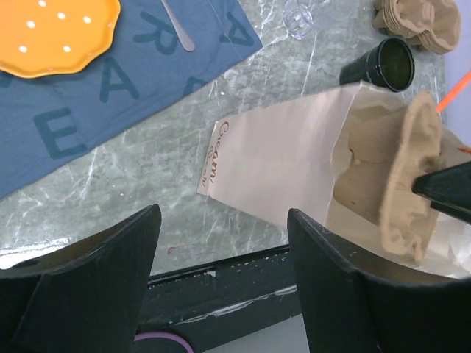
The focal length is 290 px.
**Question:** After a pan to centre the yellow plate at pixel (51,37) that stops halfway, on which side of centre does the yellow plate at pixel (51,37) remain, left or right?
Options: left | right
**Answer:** left

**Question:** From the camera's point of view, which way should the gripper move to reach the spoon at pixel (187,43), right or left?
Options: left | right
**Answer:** left

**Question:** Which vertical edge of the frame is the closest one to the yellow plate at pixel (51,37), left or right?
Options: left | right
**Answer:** left

